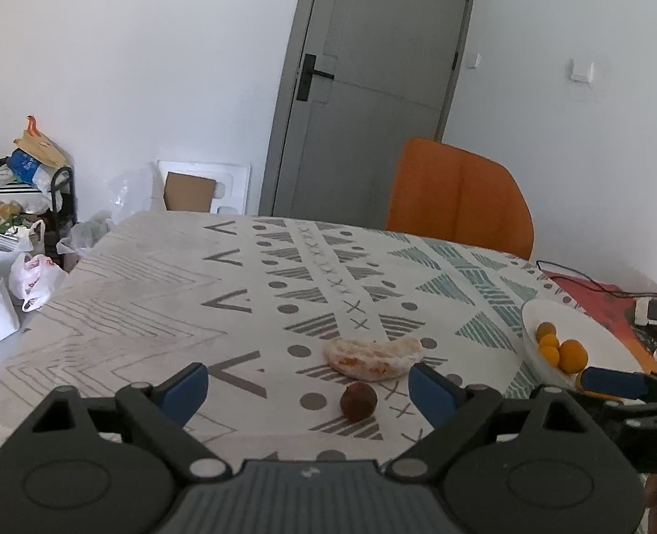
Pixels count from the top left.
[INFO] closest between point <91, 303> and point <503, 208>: Point <91, 303>
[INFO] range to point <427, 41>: 56 inches
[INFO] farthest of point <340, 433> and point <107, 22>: Point <107, 22>
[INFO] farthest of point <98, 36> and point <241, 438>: Point <98, 36>
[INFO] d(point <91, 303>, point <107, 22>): 64 inches
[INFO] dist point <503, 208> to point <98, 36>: 71 inches
